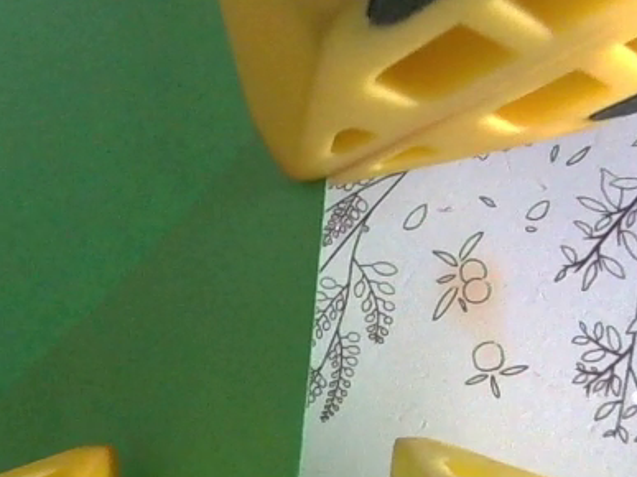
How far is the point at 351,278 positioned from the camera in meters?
0.133

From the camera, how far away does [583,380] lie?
12.3 cm

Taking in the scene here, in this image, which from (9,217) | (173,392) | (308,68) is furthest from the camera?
(9,217)

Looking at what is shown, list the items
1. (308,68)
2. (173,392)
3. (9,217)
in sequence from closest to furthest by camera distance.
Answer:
(308,68) < (173,392) < (9,217)

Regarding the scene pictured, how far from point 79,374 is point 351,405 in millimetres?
52

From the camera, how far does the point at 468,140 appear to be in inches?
2.97

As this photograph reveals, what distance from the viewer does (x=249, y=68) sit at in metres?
0.071

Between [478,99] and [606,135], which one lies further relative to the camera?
[606,135]

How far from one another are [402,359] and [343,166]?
6.2 centimetres

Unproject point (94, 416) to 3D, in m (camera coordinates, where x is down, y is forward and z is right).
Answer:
(0.031, 0.108, -0.039)

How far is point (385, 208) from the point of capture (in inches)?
5.37

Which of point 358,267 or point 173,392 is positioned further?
point 358,267

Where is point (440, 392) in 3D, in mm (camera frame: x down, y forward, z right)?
(29, 125, 23)

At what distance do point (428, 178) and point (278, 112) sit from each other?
7.4cm

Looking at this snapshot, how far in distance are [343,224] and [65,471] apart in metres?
0.076

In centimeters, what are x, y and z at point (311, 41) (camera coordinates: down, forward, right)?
(-1.5, 4.9, -0.1)

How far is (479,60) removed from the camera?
0.059 m

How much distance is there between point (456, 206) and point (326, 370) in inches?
1.68

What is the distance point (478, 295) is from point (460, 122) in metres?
0.067

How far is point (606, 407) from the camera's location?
0.122m

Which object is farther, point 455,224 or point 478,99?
point 455,224

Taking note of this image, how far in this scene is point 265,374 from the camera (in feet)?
0.295

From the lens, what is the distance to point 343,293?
0.132 m
